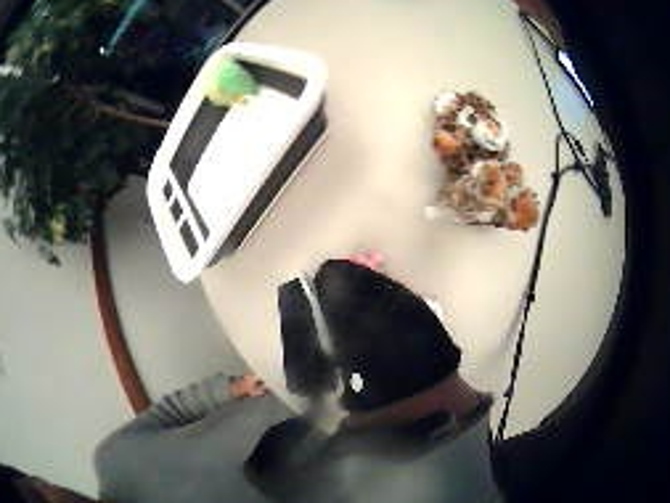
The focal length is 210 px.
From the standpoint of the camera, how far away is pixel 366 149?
282mm

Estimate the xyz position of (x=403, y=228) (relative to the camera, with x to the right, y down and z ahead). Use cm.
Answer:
(9.3, -2.9, 27.6)

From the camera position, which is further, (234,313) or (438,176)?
(234,313)

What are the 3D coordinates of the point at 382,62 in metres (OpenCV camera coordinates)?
(0.101, -0.307, 0.261)

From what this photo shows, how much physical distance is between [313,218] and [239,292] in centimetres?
20.5

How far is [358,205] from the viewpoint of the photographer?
29.1 cm

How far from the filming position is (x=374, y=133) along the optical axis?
0.906 ft

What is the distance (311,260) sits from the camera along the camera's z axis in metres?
0.316

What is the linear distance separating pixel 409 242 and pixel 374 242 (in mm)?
46

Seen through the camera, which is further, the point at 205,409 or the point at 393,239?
the point at 205,409

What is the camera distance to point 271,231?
1.100 feet

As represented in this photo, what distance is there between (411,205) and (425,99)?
0.163m

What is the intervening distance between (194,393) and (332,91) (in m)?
0.764

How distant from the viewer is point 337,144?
29.3 centimetres

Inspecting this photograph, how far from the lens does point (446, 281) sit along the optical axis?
0.847 feet

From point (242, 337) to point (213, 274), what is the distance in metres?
0.149

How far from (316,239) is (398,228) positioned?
0.119 meters

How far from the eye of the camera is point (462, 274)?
0.826 feet

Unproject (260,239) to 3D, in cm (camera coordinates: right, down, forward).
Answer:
(-12.8, -2.0, 34.2)

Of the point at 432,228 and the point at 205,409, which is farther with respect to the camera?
the point at 205,409

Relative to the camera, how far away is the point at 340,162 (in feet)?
0.966
